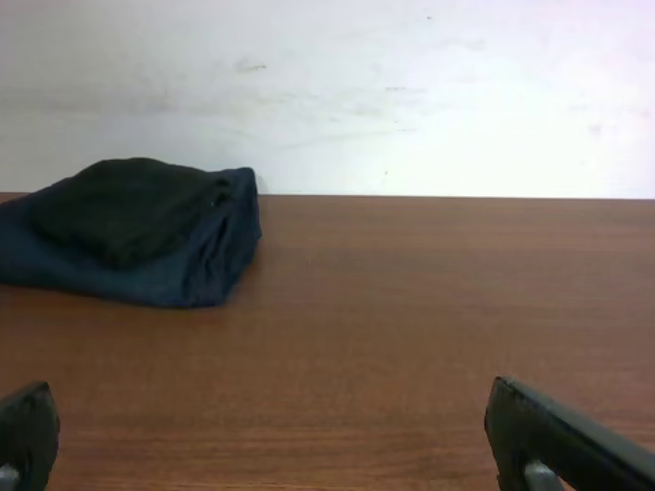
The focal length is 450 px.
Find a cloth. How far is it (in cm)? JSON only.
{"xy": [124, 212], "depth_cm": 43.7}
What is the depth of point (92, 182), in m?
0.472
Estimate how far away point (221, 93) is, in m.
0.567
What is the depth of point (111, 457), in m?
0.272
